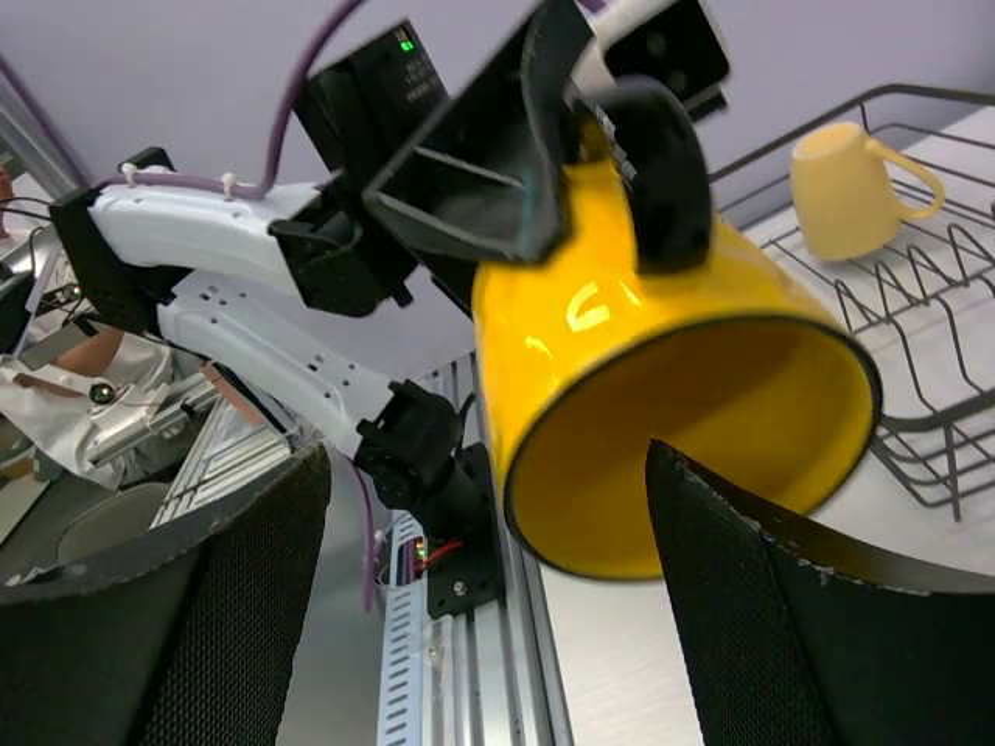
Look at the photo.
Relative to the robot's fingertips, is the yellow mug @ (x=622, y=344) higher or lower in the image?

higher

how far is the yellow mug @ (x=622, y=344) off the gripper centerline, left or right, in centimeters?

2.6 centimeters to the right

